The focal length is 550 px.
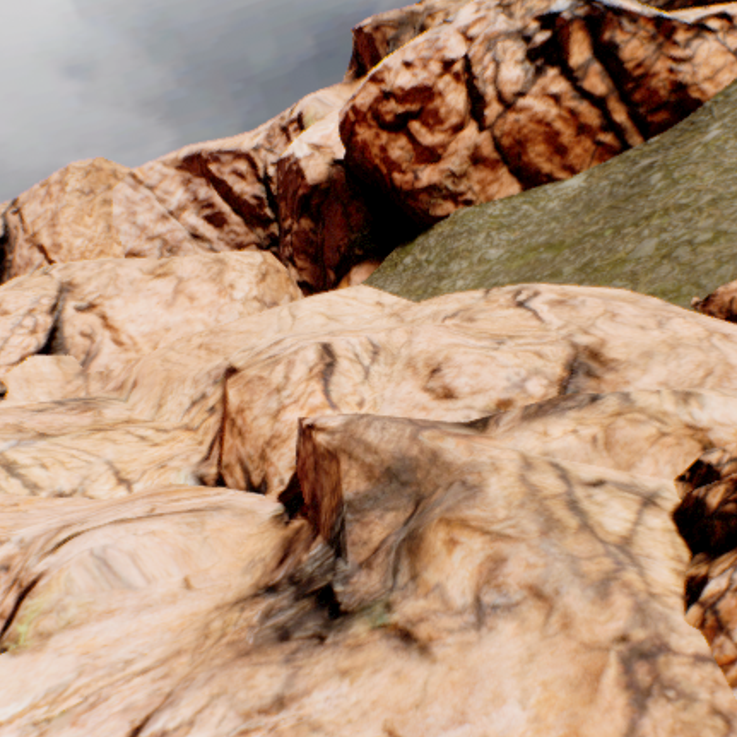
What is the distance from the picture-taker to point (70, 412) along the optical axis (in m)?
20.6

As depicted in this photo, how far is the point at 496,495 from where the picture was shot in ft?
23.0

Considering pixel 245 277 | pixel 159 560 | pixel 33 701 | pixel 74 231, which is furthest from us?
pixel 74 231

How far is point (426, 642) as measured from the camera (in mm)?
5532

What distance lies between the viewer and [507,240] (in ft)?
99.5

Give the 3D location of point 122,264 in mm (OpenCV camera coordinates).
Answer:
(-13773, -5797, 31505)

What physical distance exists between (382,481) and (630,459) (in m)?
3.87

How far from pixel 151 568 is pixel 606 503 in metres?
7.22

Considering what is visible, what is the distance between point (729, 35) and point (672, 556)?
3589 centimetres

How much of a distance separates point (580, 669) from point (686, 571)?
1.81 meters

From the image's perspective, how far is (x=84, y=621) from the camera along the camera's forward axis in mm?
8183

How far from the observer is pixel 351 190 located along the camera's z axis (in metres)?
43.2

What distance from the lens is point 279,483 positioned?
11723 millimetres

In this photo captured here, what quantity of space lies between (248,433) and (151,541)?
3.63 m

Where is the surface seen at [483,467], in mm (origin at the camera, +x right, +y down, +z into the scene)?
(1669, 1446, 7813)

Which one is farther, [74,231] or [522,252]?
[74,231]

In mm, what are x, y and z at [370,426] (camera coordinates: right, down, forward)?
(45, 1021, 9439)

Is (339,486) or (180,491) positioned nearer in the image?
(339,486)

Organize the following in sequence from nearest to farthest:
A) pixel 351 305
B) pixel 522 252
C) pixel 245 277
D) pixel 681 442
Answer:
pixel 681 442, pixel 351 305, pixel 522 252, pixel 245 277

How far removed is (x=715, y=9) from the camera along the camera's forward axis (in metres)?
30.2

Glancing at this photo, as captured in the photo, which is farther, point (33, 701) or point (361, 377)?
point (361, 377)

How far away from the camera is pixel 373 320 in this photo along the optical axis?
62.3 ft

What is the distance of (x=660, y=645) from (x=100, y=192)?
72718 mm
